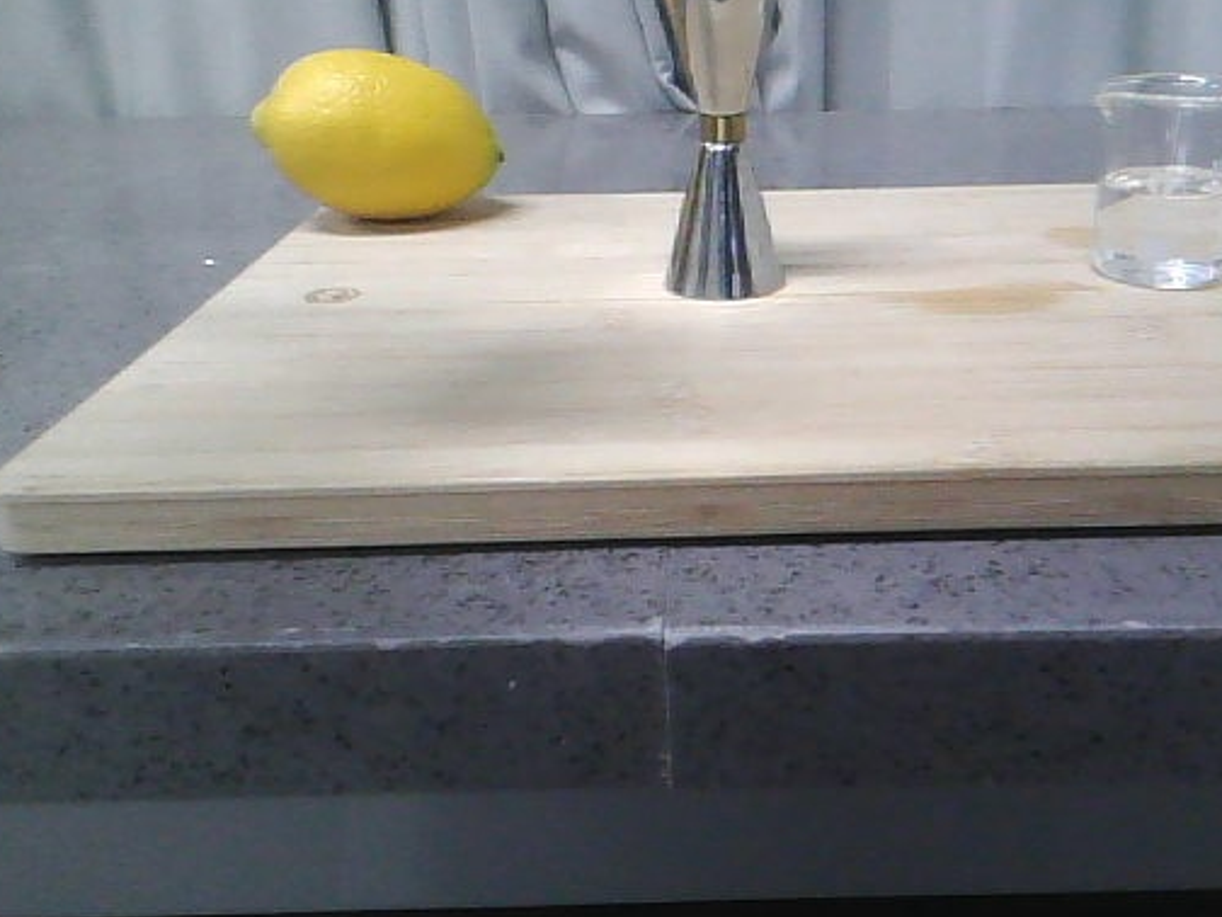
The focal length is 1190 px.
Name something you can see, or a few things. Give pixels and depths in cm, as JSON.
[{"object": "glass measuring beaker", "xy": [1162, 221], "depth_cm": 37.3}, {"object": "yellow lemon", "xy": [372, 134], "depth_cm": 43.7}]
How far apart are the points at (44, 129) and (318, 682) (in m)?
0.734
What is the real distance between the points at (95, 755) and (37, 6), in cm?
71.5
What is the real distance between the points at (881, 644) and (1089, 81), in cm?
67.2
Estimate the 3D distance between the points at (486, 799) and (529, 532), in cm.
6.7
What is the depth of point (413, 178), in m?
0.444
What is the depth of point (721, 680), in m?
0.246
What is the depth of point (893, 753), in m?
0.253
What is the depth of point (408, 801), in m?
0.283
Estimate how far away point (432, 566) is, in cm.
26.9
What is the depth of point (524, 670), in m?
0.245
